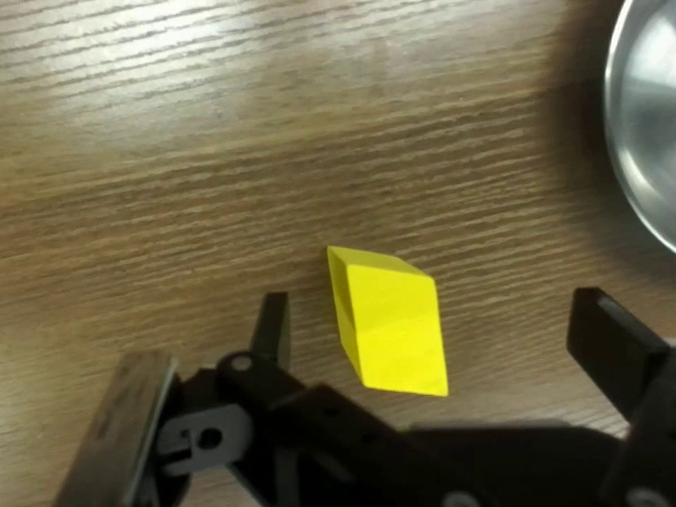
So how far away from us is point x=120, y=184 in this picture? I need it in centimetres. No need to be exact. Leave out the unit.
18

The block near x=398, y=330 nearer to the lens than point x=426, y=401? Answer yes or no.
yes

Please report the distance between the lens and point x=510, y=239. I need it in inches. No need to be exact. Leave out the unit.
8

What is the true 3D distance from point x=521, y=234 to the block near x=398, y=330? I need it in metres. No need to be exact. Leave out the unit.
0.08

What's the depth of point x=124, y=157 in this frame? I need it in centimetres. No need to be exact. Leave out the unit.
18

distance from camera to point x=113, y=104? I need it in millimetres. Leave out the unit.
173

